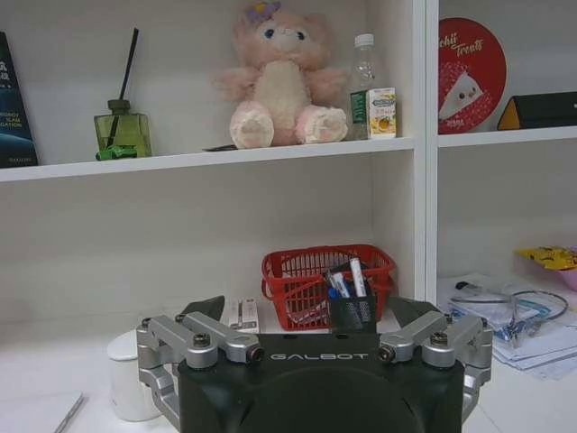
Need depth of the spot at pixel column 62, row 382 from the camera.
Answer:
Looks like 56.9 cm.
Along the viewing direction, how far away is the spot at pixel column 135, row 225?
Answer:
The spot at pixel column 135, row 225 sits about 77.5 cm away.
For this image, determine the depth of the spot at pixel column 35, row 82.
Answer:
Close to 70.3 cm.
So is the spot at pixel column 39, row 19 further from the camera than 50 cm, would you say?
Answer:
Yes
